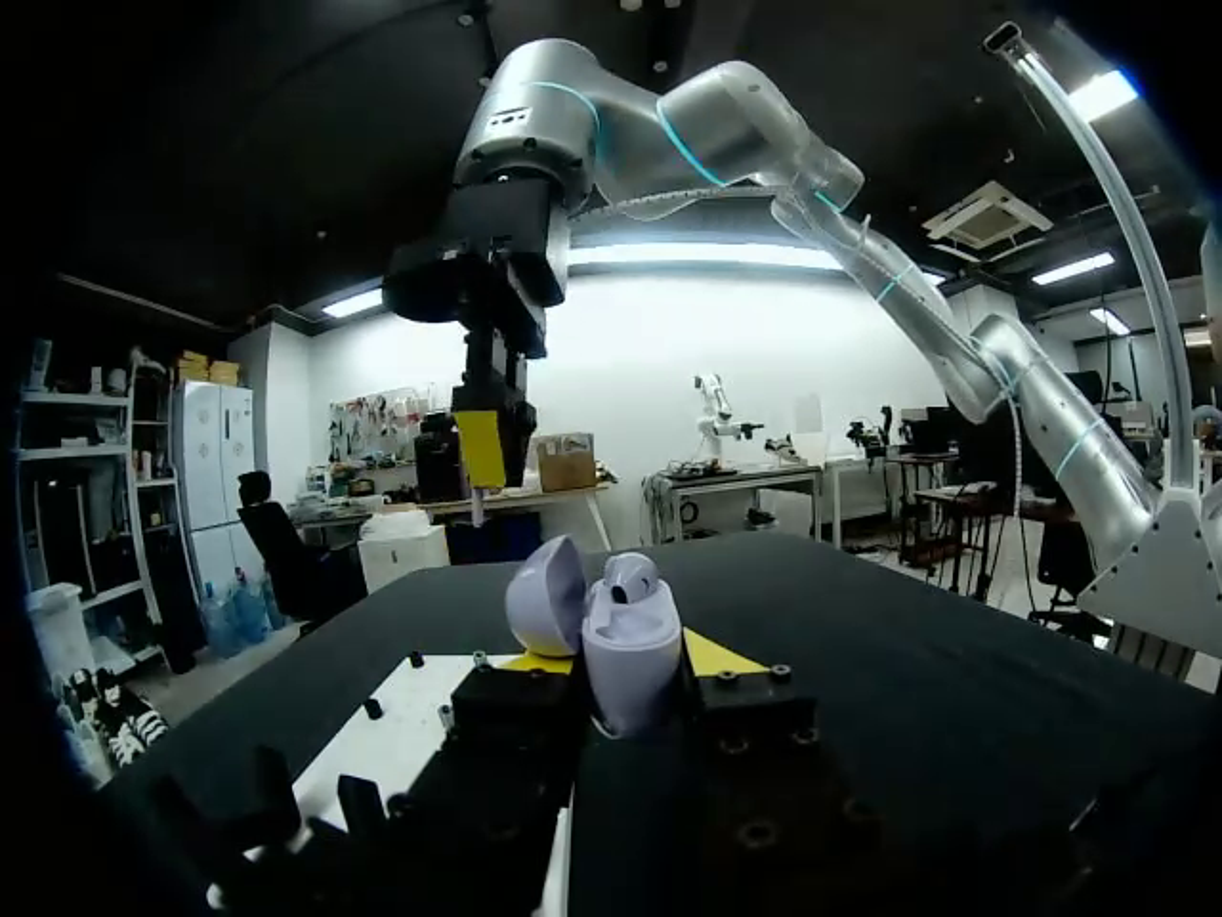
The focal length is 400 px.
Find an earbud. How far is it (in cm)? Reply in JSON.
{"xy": [631, 574], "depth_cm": 10.9}
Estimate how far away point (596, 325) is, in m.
3.06
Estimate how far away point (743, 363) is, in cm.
310.8
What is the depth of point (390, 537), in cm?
185.9
